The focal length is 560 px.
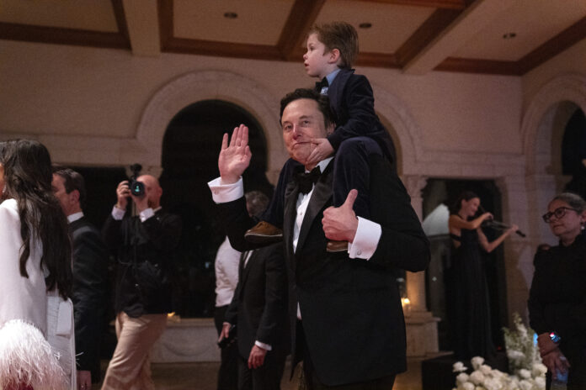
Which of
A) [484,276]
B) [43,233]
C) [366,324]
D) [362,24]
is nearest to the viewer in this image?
[366,324]

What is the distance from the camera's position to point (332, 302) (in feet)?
4.75

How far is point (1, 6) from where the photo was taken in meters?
6.51

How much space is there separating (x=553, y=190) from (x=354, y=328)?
767 centimetres

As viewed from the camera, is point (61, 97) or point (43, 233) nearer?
point (43, 233)

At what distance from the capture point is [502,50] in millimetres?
7910

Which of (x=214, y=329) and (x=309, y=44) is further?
(x=214, y=329)

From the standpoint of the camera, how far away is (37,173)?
2.06 metres

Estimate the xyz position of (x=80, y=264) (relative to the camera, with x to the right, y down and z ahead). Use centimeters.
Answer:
(-105, 34, 277)

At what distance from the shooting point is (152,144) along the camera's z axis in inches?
293

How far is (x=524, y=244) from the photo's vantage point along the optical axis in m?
8.15

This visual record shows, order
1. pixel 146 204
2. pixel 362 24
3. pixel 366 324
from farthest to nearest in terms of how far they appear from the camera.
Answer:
pixel 362 24 → pixel 146 204 → pixel 366 324

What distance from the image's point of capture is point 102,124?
7.33 metres

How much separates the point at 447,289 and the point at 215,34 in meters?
4.95

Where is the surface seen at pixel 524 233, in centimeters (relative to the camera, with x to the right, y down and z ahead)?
(340, 56, 819)

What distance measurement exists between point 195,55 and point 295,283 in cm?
661

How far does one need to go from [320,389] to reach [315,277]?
0.29 m

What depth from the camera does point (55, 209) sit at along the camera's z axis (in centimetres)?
204

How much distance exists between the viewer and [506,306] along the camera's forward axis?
26.7 ft

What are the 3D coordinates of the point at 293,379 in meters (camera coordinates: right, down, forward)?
(0.00, 0.52, 1.58)

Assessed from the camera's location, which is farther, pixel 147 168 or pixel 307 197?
pixel 147 168

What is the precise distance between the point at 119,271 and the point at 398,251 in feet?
8.88

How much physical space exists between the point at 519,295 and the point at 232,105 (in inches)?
194
